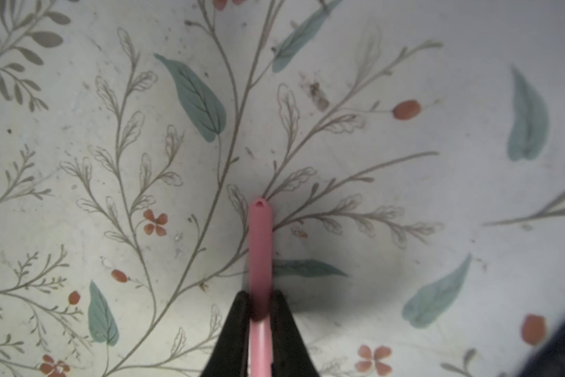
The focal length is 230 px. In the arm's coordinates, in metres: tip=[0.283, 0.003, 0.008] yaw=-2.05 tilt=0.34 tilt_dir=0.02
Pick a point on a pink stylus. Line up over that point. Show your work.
Pink stylus: pixel (259, 241)
Going straight down, the gripper lands at: (263, 302)
Error right in the image: about 0.000 m
Error up in the image: about 0.027 m
Image right, in the arm's axes = (cos(yaw), sin(yaw)) = (cos(-2.05), sin(-2.05)) = (-0.461, -0.887)
Image up, in the arm's axes = (-sin(yaw), cos(yaw)) = (0.887, -0.461)
Move = error right * image right + error up * image up = 0.000 * (-0.461, -0.887) + 0.027 * (0.887, -0.461) = (0.024, -0.012) m
New position = tip + move = (0.283, 0.003) + (0.024, -0.012) = (0.307, -0.009) m
Distance to move = sqrt(0.024^2 + (-0.012)^2) = 0.027 m
Lined up to begin with (within 0.02 m)? 0.027 >= 0.02, so no
